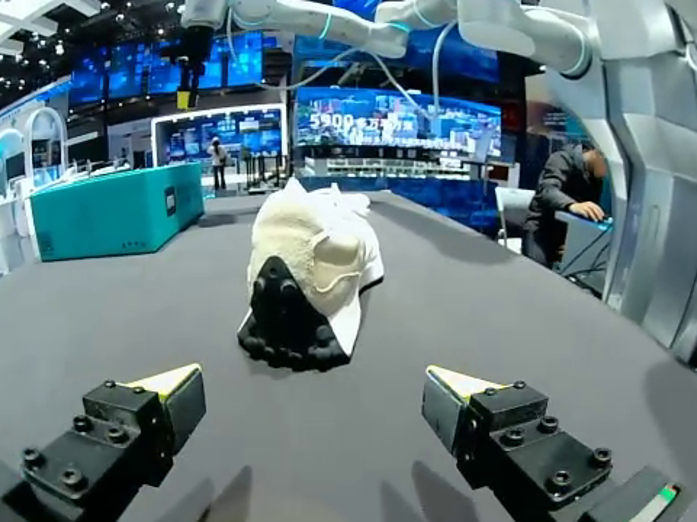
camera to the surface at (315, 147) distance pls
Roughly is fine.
Roughly 243 cm.
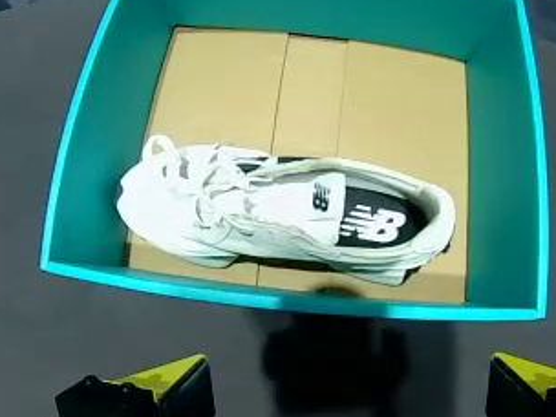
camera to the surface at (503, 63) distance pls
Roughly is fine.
Roughly 30 cm.
